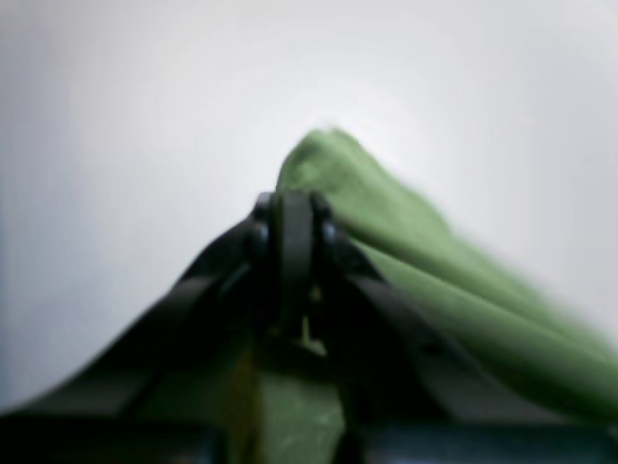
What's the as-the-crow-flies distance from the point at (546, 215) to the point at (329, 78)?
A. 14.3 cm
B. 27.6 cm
A
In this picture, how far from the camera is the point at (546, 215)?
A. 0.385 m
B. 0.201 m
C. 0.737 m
B
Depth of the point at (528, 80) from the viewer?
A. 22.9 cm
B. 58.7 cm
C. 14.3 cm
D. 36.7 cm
A
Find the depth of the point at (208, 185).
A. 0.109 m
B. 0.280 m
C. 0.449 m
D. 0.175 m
D
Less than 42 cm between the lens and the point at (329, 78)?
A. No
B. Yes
B
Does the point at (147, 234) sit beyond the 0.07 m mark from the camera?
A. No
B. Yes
B
